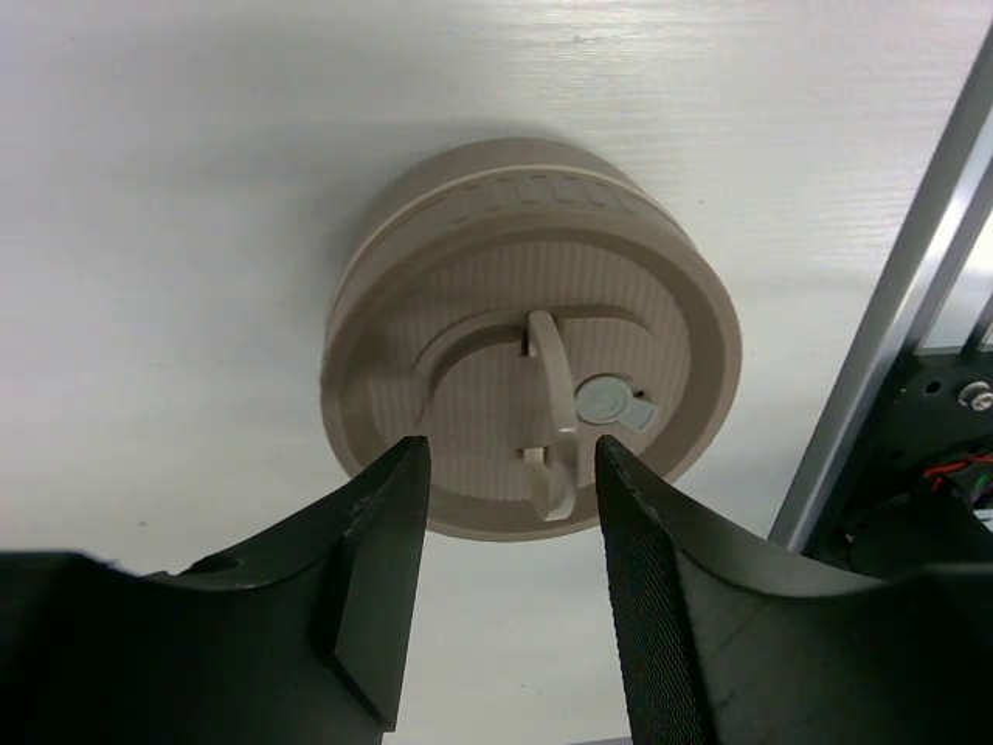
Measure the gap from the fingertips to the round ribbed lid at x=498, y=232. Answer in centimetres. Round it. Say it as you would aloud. five centimetres
